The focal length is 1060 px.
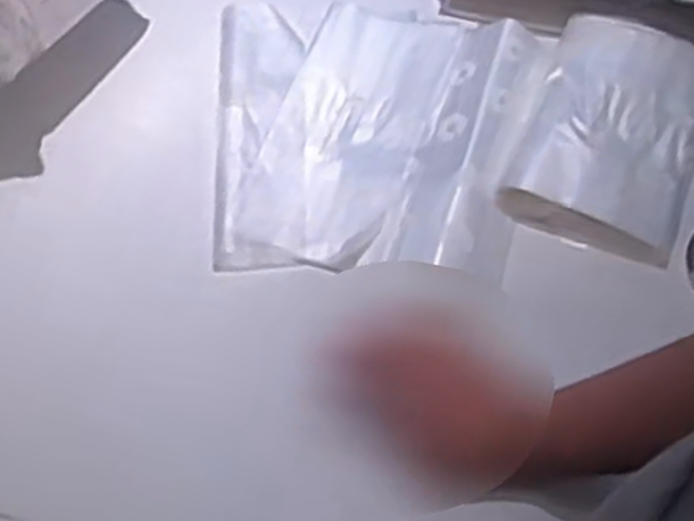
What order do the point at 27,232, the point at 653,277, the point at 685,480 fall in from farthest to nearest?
1. the point at 27,232
2. the point at 653,277
3. the point at 685,480

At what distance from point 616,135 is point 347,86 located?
8.54 inches

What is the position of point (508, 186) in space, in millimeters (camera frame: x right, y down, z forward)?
(116, -53, 758)

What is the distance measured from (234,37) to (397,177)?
0.624 ft

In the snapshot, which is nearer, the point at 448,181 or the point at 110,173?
the point at 448,181

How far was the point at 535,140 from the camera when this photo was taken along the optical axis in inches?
30.19

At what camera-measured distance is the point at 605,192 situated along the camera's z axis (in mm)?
734

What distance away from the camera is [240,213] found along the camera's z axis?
2.560 feet

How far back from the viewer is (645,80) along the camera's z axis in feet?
2.536

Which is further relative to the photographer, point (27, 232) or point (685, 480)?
point (27, 232)

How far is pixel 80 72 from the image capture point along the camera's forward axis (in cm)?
88.5

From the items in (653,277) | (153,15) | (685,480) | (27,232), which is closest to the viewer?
(685,480)

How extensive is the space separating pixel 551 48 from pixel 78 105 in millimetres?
383

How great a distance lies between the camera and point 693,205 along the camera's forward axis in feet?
2.450

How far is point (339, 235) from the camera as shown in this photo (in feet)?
2.555

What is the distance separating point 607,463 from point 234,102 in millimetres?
416

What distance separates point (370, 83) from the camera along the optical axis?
84.1 centimetres

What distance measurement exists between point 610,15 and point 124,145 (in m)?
0.399

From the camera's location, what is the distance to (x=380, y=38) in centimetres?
86.3

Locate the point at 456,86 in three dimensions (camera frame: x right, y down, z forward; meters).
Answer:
(0.084, -0.133, 0.811)

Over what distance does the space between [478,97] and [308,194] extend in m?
0.147

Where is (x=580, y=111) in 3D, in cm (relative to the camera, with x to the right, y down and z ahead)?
(17.2, -10.9, 77.6)

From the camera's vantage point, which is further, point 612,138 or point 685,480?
point 612,138
